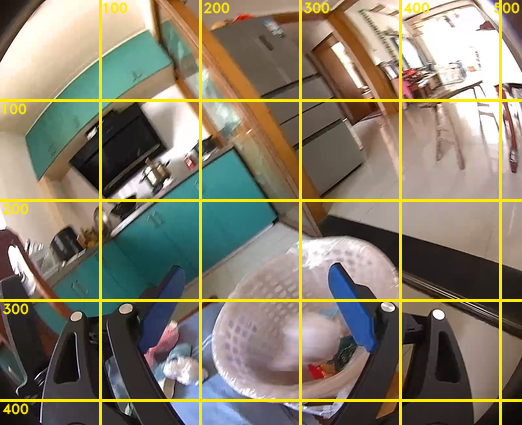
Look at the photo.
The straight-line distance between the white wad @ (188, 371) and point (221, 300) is 1.1 m.
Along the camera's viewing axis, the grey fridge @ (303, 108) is 1.5 m out.
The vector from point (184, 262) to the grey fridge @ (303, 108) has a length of 1.6 m.
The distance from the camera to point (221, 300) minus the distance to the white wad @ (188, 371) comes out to 1.0 m.
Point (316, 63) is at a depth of 3.2 m.
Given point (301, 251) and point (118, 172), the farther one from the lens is point (118, 172).
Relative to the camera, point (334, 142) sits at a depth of 1.6 m.
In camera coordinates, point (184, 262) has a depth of 1.6 m.
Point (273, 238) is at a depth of 1.6 m.
